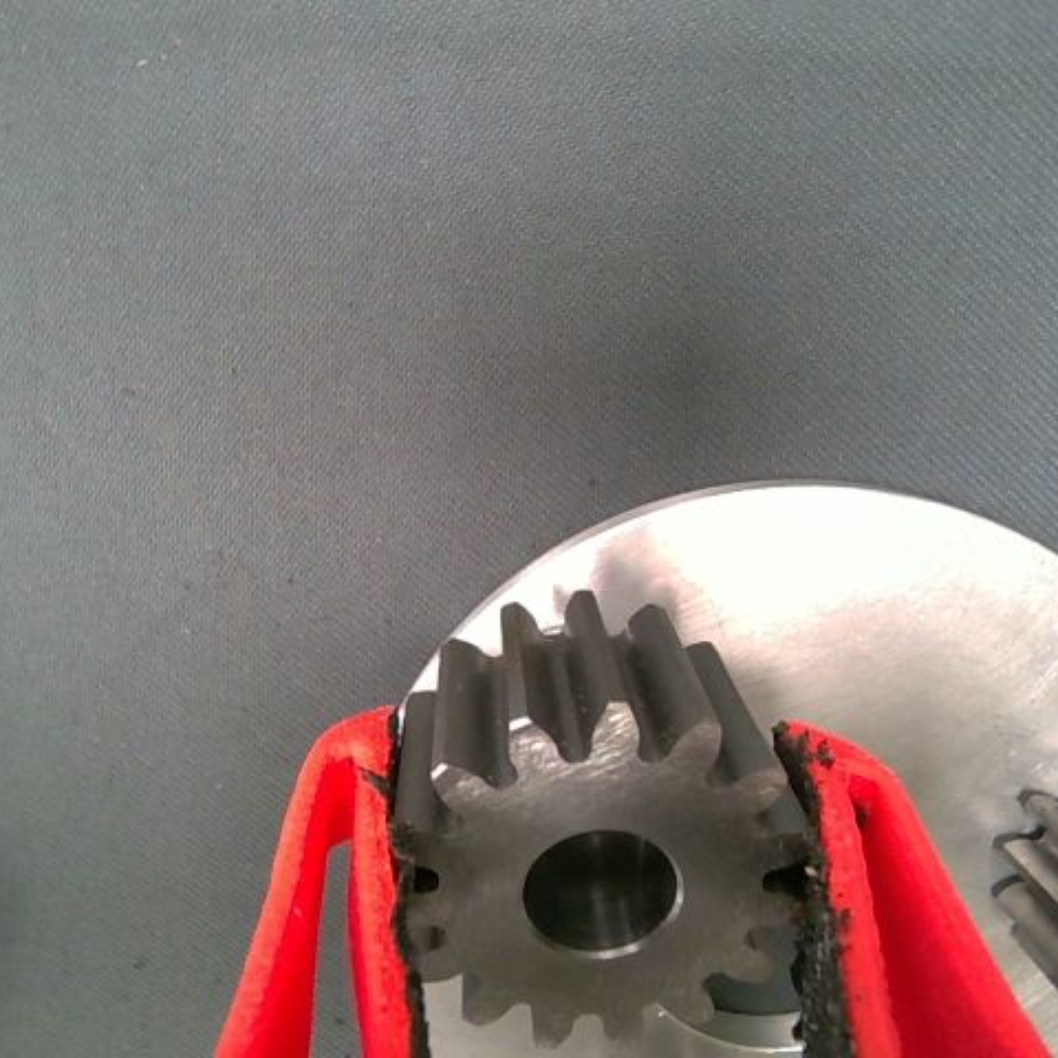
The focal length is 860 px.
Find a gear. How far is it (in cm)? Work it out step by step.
Location: (594, 794)
Edges: (395, 833), (790, 797)
Size in the image = √((790 − 395)² + (833 − 797)²) = 397 px
Physical size ≈ 3.7 cm
Depth = focal length × physical size ÷ size in the image = 860 × 3.7 ÷ 397 = 8.0 cm
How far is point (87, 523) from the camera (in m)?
0.137
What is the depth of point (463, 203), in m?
0.127
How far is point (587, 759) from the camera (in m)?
0.076
